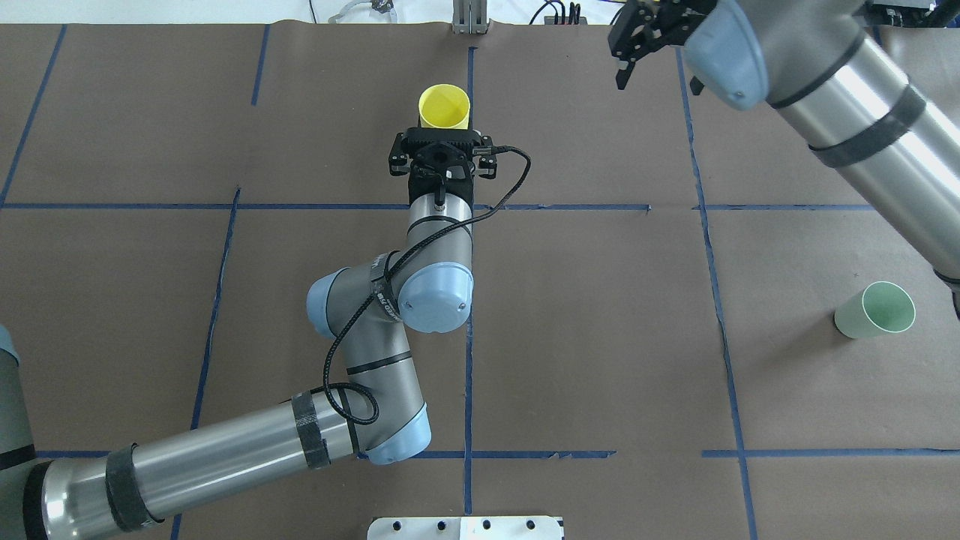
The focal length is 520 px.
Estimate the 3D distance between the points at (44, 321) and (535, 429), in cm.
78.0
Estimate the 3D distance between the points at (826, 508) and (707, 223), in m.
0.45
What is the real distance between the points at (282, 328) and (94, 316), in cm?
29.5
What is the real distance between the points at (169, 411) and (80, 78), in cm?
67.4
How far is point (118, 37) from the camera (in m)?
1.02
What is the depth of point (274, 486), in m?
0.74
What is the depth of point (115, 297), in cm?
82.9
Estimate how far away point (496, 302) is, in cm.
83.9
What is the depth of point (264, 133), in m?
0.94
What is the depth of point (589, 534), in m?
0.72
